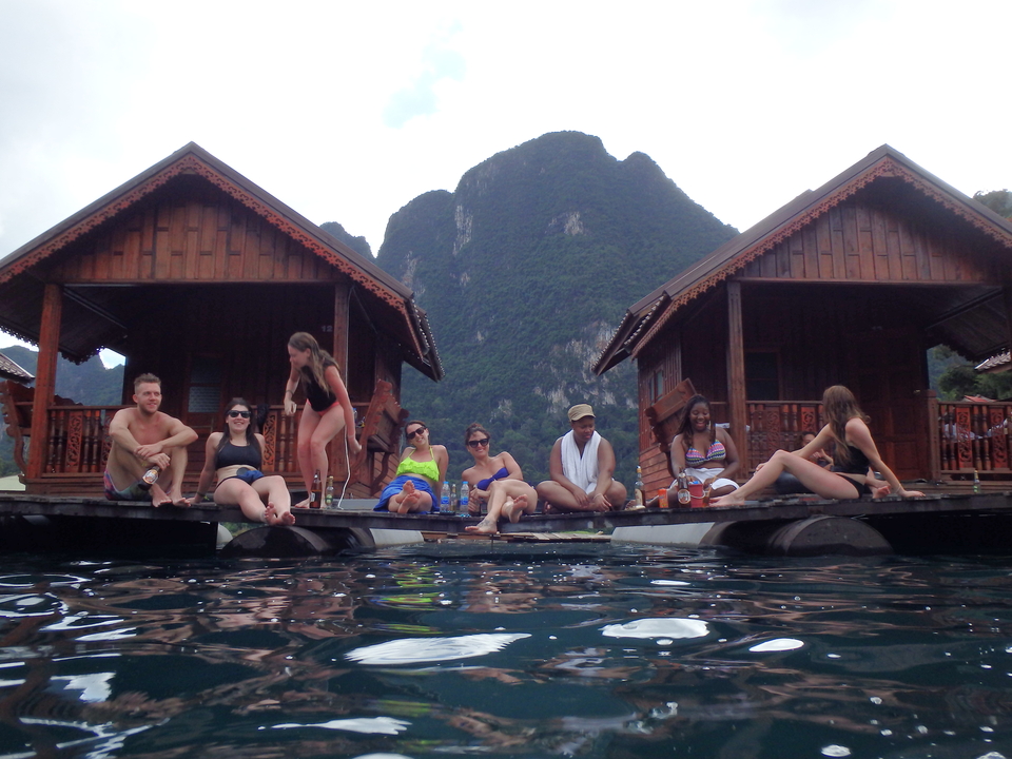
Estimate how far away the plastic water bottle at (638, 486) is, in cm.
603.4
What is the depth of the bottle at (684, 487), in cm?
601.1
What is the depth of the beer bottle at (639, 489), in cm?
603.4
